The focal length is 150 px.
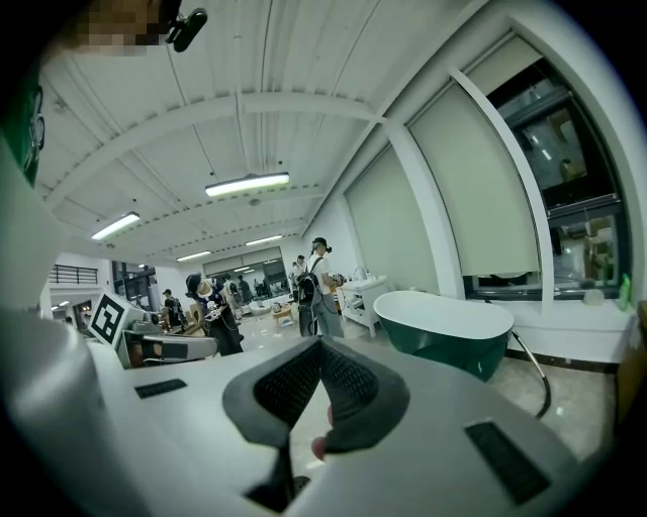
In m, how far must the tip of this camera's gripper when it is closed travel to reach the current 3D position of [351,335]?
2.441

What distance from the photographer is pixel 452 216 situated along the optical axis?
124.7cm

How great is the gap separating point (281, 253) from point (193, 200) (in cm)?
309.4

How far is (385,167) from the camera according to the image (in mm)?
1824

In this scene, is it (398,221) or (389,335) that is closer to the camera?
(389,335)

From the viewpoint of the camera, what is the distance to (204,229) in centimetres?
324.1

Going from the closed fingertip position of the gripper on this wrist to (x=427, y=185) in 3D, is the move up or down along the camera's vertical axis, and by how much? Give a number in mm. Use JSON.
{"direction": "up", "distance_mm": 823}

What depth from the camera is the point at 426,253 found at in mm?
1612

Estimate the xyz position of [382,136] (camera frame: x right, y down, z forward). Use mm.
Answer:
(723, -1565, 1538)

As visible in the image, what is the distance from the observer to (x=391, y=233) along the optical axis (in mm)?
2070

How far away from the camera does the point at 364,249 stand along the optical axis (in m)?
2.804

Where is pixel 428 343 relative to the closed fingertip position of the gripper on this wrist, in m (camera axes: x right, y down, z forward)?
(0.769, 0.555, 0.820)

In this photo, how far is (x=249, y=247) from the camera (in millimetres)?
4597

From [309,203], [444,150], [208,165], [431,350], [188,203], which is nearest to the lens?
[431,350]

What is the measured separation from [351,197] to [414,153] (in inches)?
61.95

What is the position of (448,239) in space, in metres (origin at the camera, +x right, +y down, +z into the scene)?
(1.206, -0.214, 1.254)

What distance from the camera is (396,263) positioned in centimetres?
210.2

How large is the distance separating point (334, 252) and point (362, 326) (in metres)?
1.894

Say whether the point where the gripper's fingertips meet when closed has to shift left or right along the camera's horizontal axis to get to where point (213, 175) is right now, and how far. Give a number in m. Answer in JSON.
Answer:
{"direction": "left", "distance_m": 1.569}

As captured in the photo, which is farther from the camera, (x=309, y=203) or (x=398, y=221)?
(x=309, y=203)

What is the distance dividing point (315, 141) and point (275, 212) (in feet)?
7.614

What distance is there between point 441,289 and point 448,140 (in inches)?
59.48

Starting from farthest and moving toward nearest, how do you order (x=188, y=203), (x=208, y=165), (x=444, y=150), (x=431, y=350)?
1. (x=188, y=203)
2. (x=208, y=165)
3. (x=444, y=150)
4. (x=431, y=350)

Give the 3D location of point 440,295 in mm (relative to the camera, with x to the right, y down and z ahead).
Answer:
(1319, 386, 1492)

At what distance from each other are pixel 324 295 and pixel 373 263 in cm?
136.0

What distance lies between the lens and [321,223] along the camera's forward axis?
4.060 m
